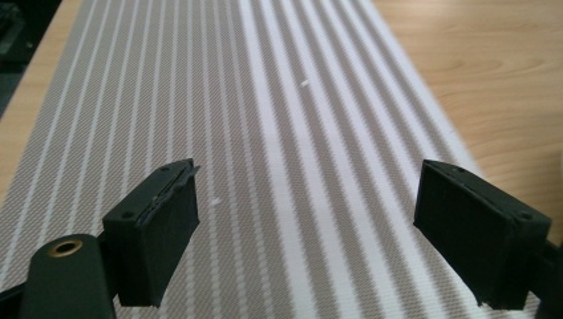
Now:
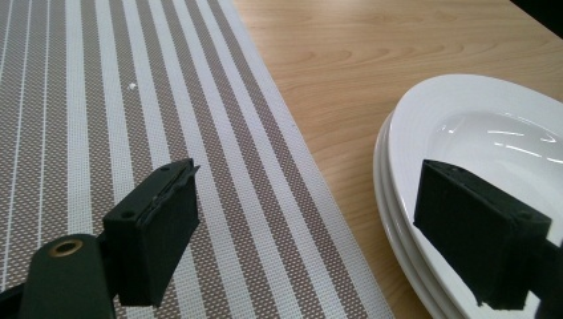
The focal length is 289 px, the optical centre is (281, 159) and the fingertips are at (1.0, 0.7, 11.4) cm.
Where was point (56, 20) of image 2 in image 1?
[236, 24]
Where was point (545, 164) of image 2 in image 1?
out of view
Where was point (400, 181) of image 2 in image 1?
out of view
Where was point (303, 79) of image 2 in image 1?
[454, 86]
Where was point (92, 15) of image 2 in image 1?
[262, 19]
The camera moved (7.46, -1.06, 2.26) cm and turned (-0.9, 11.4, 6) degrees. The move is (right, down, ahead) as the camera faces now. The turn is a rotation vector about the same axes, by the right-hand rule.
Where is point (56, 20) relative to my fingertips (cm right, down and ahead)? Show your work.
Match in image 1: (236, 24)
Lens distortion: small
Corrected for the turn = (236, 24) rotated by (0.9, -11.4, -6) degrees = (158, 19)
Shift in x = 158 - 56 = 102 px
Pixels from centre = 158 - 281 = -123 px
Depth = (focal length · move right - pixels from centre · move ahead) / shift = (289 · 7.46 - (-123) · 2.26) / 102 = (2155.94 - (-277.98)) / 102 = 2433.92 / 102 = 23.9 cm
Right of the camera ≈ -18.8 cm
Down from the camera ≈ -11.6 cm
Offset = (right, down, depth) - fingertips = (-18.8, -11.6, 23.9) - (1.0, 0.7, 11.4) = (-19.8, -12.3, 12.5) cm
Between the fingers? no
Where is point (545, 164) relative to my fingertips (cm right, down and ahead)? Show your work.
Match in image 1: out of view, so can't triangulate
Depth by eye ≈ 21.2 cm
Right of the camera = (x - centre x) · depth / focal length = (545 - 281) · 21.2 / 289 = 19.4 cm
Down from the camera = (y - centre y) · depth / focal length = (164 - 159) · 21.2 / 289 = 0.4 cm
Offset = (right, down, depth) - fingertips = (19.4, 0.4, 21.2) - (1.0, 0.7, 11.4) = (18.4, -0.3, 9.8) cm
Between the fingers? no
